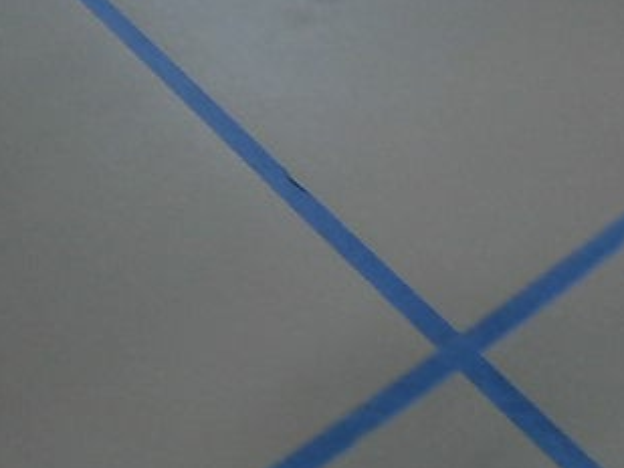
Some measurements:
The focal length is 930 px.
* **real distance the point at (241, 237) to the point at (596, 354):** 132 mm
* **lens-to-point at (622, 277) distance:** 335 mm
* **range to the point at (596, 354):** 314 mm
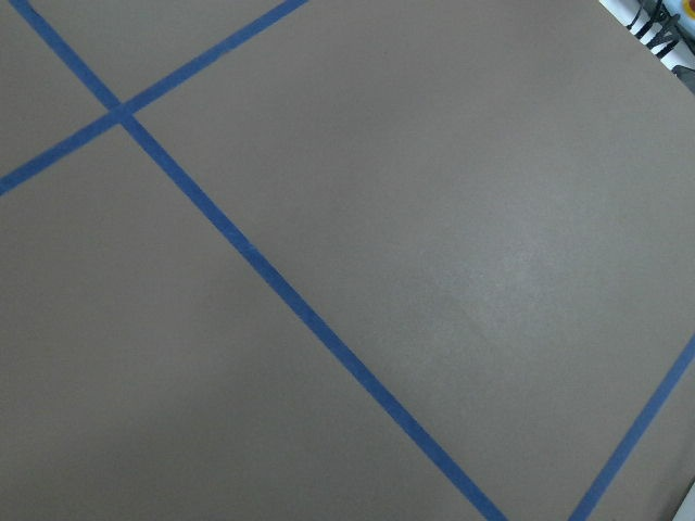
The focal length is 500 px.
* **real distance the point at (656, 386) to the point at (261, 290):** 290 mm
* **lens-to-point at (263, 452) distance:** 291 mm
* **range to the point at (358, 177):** 354 mm
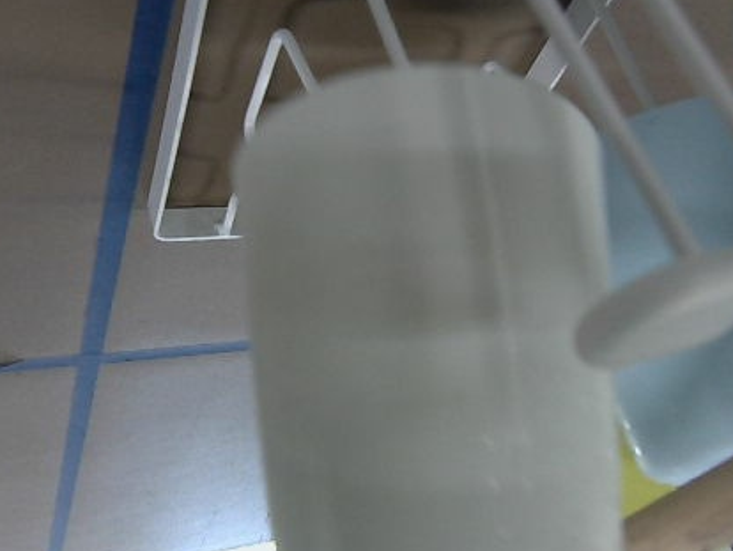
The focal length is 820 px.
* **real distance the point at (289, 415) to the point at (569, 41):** 75 mm
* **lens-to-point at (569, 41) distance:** 129 mm
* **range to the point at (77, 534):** 599 mm
